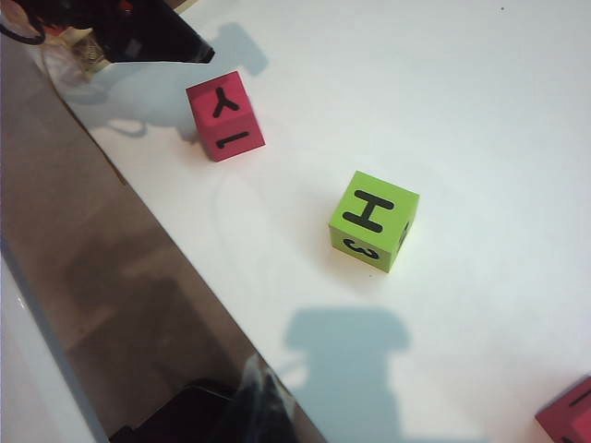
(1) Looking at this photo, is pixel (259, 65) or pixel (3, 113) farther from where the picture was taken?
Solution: Pixel (3, 113)
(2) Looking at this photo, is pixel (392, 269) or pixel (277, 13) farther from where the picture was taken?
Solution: Pixel (277, 13)
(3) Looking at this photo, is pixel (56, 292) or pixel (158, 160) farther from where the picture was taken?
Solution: Pixel (56, 292)
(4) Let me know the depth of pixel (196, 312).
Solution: Approx. 113cm
